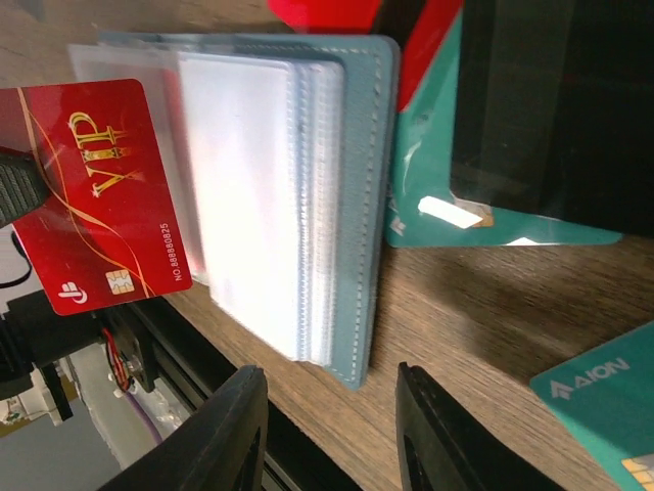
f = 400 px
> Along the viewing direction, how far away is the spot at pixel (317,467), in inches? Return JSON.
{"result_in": 7.6}
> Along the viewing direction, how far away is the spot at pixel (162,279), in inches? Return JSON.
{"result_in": 6.3}
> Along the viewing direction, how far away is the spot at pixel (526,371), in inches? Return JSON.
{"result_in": 3.7}
